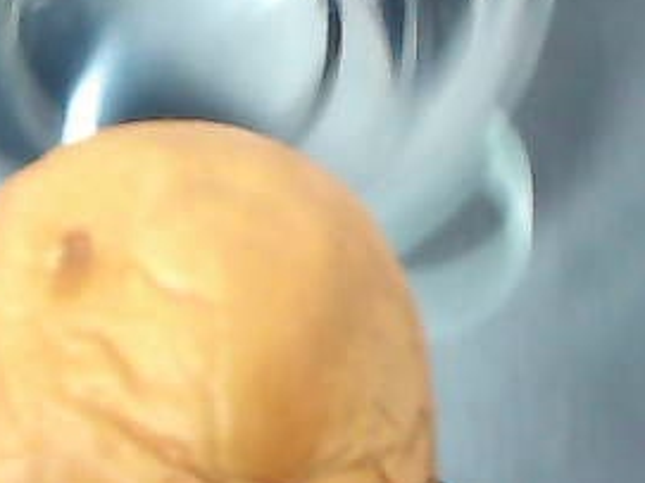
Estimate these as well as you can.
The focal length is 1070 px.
How far is pixel <277, 315> from where the picture was taken?
(A) 28 cm (B) 9 cm (C) 16 cm (D) 5 cm
Answer: B
Please report the distance between the lens and pixel <353, 60>.
(A) 23 cm (B) 12 cm (C) 43 cm (D) 6 cm
Answer: C
Which has the larger depth value, pixel <446, 1> or pixel <558, 398>?
(A) pixel <558, 398> (B) pixel <446, 1>
Answer: A
what is distance of pixel <522, 193> to the camera
(A) 34 cm (B) 66 cm
Answer: A
Please determine how far apart pixel <446, 1> and pixel <51, 474> are.
(A) 60 cm (B) 29 cm
Answer: B
